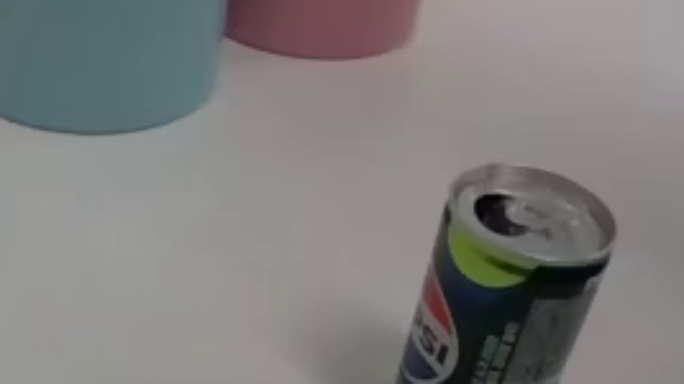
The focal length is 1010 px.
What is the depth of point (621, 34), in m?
0.69
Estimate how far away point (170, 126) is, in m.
0.54
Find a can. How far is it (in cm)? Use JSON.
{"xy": [511, 275], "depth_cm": 30.0}
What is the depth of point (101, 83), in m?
0.51
